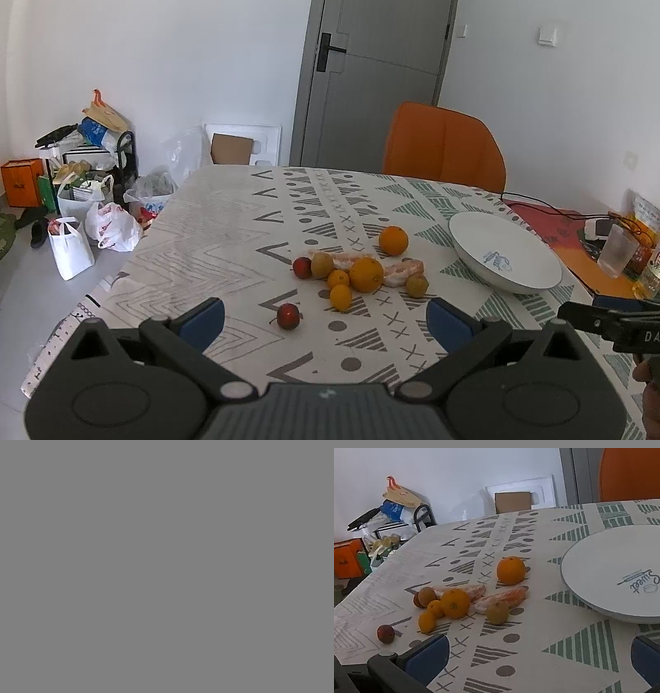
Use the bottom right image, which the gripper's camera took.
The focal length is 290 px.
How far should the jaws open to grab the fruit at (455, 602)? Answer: 39mm.
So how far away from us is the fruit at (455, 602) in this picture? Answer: 349mm.
